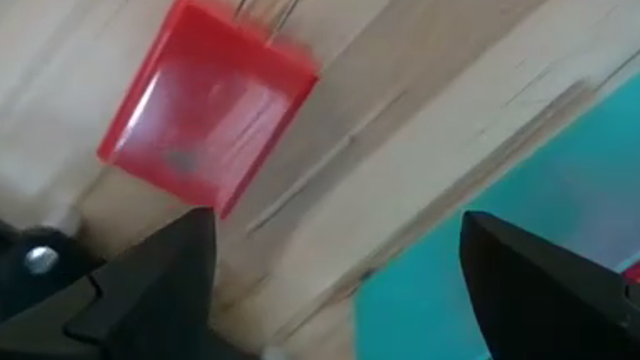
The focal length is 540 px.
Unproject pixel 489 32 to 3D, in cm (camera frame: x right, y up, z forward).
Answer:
(5.8, 5.1, 18.7)

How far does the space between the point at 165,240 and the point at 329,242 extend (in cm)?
13.5

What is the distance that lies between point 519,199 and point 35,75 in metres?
0.183

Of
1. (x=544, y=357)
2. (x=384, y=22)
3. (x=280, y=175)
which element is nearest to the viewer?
(x=544, y=357)

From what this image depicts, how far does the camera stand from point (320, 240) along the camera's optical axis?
0.220 m

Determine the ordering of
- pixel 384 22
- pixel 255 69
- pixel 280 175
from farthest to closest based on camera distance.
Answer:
pixel 280 175 → pixel 384 22 → pixel 255 69

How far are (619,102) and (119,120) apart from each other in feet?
0.582

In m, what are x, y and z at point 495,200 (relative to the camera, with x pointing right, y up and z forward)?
(0.069, -0.008, 0.218)

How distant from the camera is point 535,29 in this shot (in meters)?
0.189

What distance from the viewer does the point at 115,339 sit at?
0.062 metres

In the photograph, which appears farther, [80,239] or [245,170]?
[80,239]

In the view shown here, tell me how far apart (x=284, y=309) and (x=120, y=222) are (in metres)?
0.079

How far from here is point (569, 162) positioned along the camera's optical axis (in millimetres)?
211

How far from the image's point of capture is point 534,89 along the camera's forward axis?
0.199m

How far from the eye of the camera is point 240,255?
219 mm

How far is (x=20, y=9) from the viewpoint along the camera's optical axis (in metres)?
0.162

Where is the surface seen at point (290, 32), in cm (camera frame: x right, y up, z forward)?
(-1.0, 4.9, 17.8)

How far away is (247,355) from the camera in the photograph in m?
0.215

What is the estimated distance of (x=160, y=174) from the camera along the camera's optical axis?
164mm

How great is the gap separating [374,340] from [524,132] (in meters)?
0.108

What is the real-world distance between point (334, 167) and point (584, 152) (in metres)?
0.095
